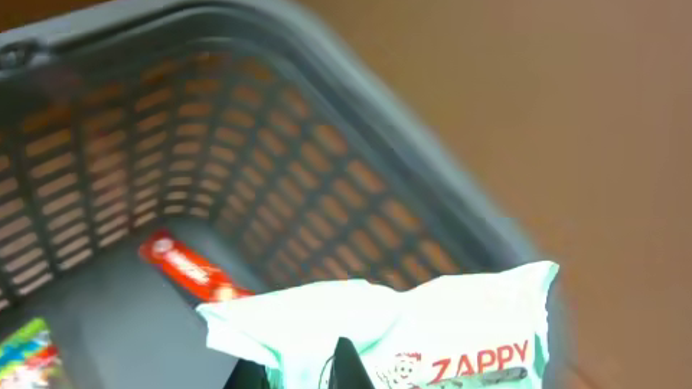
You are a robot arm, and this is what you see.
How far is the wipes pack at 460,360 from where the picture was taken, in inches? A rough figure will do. 4 inches
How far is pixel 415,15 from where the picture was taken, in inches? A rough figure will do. 21 inches
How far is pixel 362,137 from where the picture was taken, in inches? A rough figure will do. 10 inches
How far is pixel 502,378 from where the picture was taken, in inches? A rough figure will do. 5 inches
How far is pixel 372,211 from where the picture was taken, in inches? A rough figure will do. 12 inches
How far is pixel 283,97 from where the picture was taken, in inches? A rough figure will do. 11 inches
